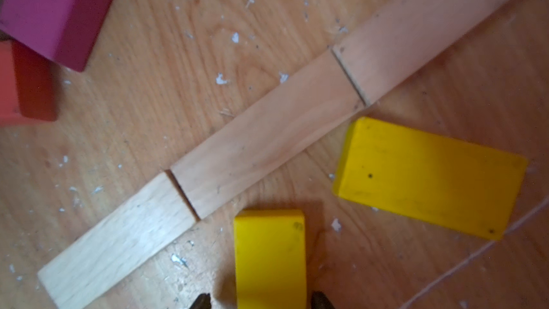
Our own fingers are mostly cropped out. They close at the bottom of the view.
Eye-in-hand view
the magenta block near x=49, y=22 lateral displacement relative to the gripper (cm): left: 9.0
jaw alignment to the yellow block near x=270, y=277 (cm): right: 0.3, then up: 1.8
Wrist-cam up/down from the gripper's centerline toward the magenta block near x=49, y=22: up
